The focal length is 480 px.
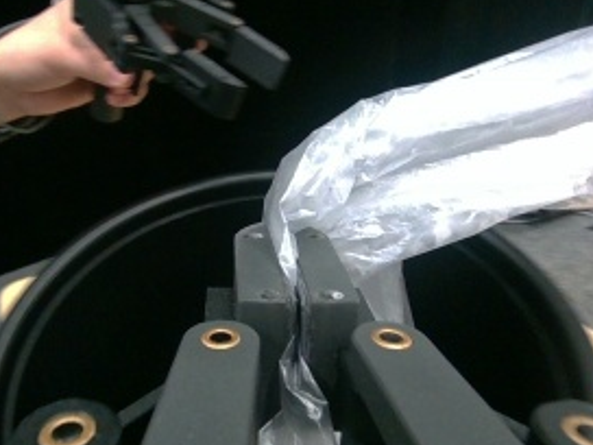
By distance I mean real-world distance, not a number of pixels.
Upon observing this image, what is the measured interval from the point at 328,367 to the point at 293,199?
45 millimetres

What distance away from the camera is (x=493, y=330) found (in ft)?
0.791

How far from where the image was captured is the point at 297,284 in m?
0.088

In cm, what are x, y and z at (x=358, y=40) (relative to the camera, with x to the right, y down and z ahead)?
(17.8, -53.9, 144.7)

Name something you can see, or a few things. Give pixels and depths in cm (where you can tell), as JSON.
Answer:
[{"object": "film", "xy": [478, 149]}, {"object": "bin", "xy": [107, 258], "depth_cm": 25.8}]

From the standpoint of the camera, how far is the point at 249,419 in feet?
0.180

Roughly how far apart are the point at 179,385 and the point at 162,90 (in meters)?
1.361

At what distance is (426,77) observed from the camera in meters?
1.643

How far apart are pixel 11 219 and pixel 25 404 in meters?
1.290

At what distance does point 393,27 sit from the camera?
1.480 m

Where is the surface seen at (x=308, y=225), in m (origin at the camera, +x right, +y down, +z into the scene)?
(0.002, 0.001, 0.113)

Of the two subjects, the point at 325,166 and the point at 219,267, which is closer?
the point at 325,166

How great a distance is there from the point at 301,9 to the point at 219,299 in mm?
1356

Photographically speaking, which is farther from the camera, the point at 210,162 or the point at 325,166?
the point at 210,162

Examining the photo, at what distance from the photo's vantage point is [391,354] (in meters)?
0.068

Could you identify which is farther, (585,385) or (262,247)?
(585,385)

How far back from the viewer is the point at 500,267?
0.775 feet

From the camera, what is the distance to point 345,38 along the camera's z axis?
1.422m
